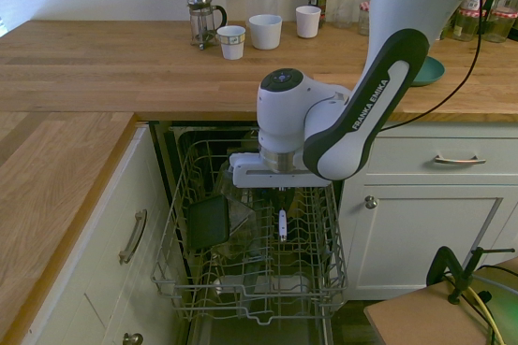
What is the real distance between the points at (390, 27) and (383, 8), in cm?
2.9
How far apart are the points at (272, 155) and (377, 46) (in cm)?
27.1
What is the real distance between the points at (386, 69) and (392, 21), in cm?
6.0
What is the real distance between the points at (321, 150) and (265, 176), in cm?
21.4
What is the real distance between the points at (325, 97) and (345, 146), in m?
0.109
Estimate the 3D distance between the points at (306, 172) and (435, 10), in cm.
37.2
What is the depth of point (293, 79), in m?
0.597
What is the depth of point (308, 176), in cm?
73.8
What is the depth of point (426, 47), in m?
0.473
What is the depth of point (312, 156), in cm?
56.5
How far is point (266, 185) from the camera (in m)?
0.759
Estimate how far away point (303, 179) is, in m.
0.746
